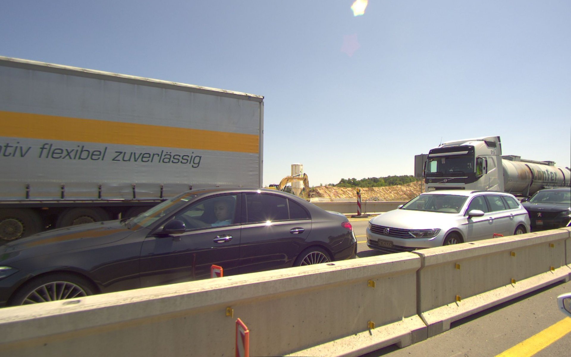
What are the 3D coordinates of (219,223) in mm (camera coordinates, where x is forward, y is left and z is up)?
(3804, 886, -530)

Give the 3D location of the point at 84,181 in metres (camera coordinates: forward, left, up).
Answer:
(6.68, 4.64, -0.01)

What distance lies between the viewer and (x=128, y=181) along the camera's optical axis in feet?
23.2

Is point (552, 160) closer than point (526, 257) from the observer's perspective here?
No

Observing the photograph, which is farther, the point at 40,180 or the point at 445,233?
the point at 40,180

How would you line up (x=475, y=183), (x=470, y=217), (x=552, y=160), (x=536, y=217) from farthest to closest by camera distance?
(x=552, y=160)
(x=475, y=183)
(x=536, y=217)
(x=470, y=217)

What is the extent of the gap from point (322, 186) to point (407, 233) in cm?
6904

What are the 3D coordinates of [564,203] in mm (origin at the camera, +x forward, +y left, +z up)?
(9221, -8714, -692)

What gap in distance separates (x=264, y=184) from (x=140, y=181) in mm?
3251

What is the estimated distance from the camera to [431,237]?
5410mm

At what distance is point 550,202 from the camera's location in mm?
9282

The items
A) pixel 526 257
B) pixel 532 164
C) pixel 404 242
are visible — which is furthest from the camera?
pixel 532 164

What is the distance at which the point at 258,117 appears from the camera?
28.0 ft

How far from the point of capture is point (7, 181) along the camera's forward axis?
6.13 m

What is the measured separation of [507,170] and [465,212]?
39.4ft

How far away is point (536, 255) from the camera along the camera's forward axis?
4621 mm

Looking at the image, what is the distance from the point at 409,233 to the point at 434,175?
10.1 meters

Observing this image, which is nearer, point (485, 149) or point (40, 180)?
point (40, 180)

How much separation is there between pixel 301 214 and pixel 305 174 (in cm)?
4763

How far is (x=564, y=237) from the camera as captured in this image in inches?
207

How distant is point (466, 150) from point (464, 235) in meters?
9.07

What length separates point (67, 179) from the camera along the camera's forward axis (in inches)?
258

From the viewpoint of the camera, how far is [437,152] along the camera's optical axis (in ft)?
46.7
